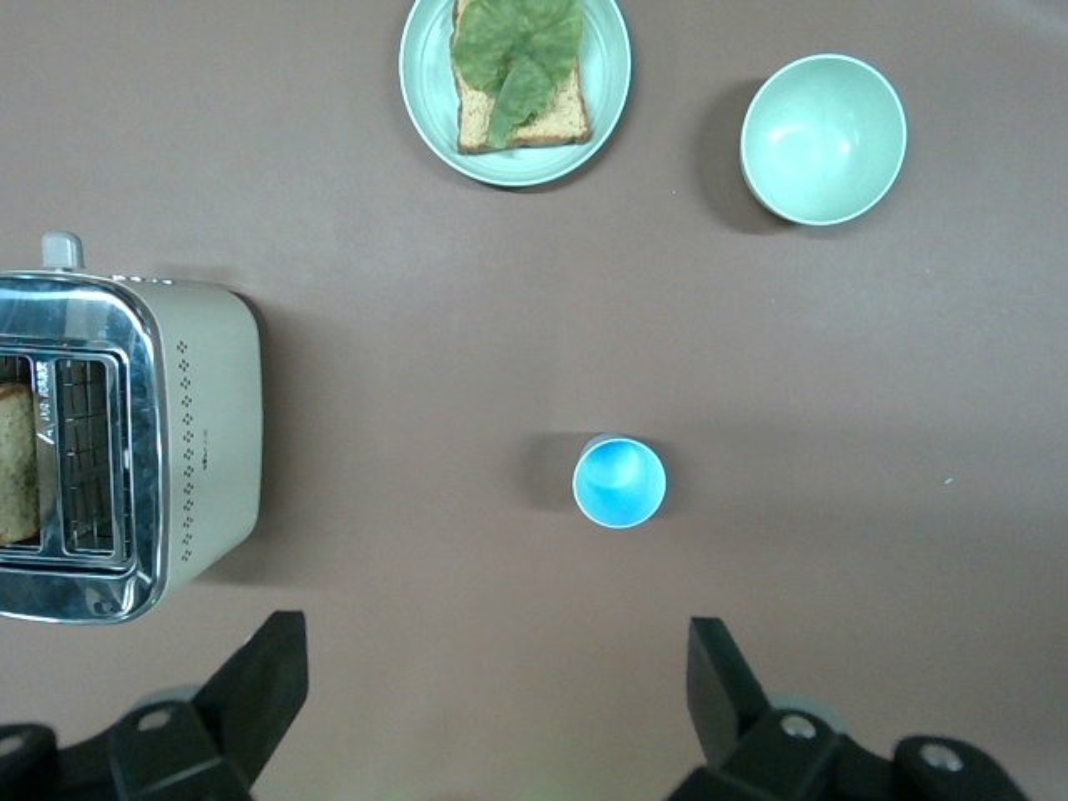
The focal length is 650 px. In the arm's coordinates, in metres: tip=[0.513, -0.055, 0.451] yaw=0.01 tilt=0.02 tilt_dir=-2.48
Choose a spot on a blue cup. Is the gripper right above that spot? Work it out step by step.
Blue cup: at (621, 479)
Spot straight below the gripper: (536, 424)
Error right in the picture ≈ 0.078 m
Error up in the picture ≈ -0.051 m
Picture right, in the arm's axes = (cos(yaw), sin(yaw)) = (cos(0.01), sin(0.01)) = (1.000, 0.010)
Picture up, in the arm's axes = (-sin(yaw), cos(yaw)) = (-0.010, 1.000)
Move = error right * picture right + error up * picture up = 0.078 * (1.000, 0.010) + (-0.051) * (-0.010, 1.000) = (0.079, -0.050) m
New position = tip + move = (0.513, -0.055) + (0.079, -0.050) = (0.592, -0.105) m
Length of the move = sqrt(0.079^2 + (-0.050)^2) = 0.093 m
Lined up (within 0.02 m)? 0.093 >= 0.02, so no
